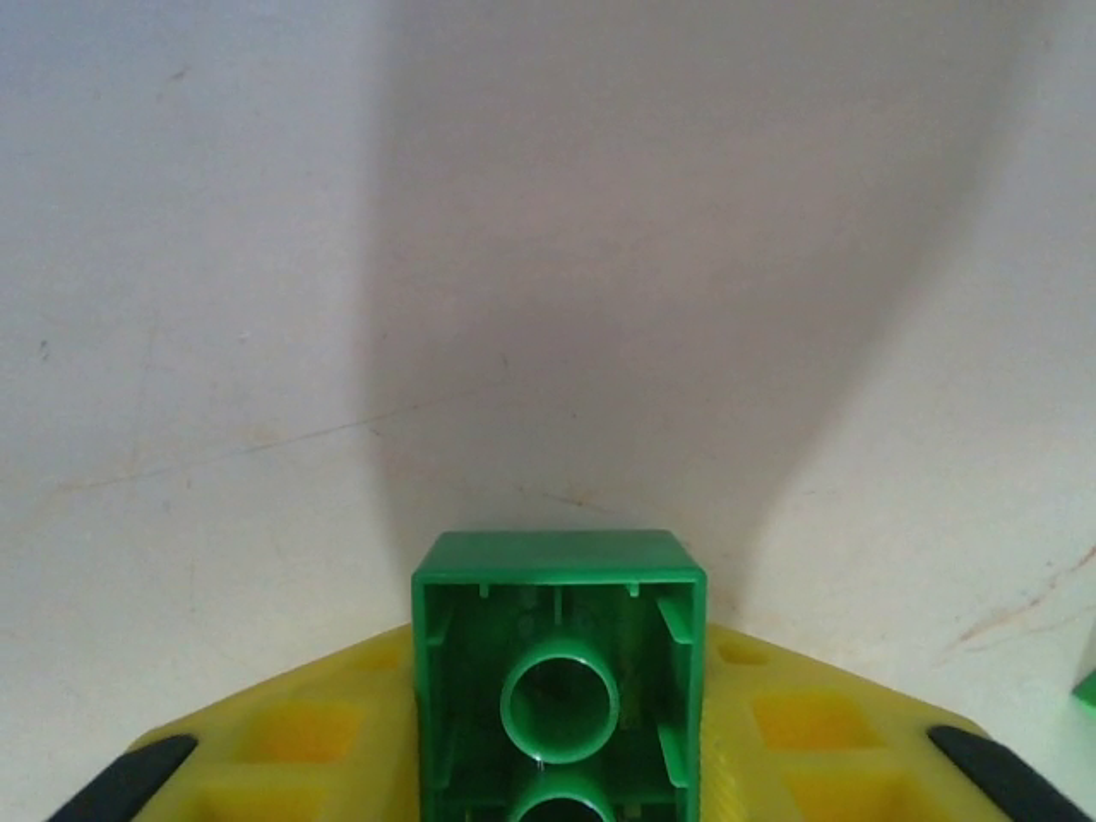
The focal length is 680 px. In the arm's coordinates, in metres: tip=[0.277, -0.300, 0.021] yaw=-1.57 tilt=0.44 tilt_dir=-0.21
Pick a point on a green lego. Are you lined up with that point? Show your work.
Green lego: at (560, 637)
Going straight down, the gripper lands at: (560, 660)
Offset right in the image ≈ -0.002 m
Offset up in the image ≈ 0.009 m
Image right, in the arm's axes = (cos(yaw), sin(yaw)) = (cos(-1.57), sin(-1.57)) = (0.001, -1.000)
Image up, in the arm's axes = (-sin(yaw), cos(yaw)) = (1.000, 0.001)
Move = offset right · image right + offset up · image up = -0.002 · (0.001, -1.000) + 0.009 · (1.000, 0.001) = (0.009, 0.002) m
New position = tip + move = (0.277, -0.300) + (0.009, 0.002) = (0.286, -0.298) m
Distance to move = √(0.009² + 0.002²) = 0.009 m
Lined up (within 0.02 m)? 0.009 < 0.02, so yes
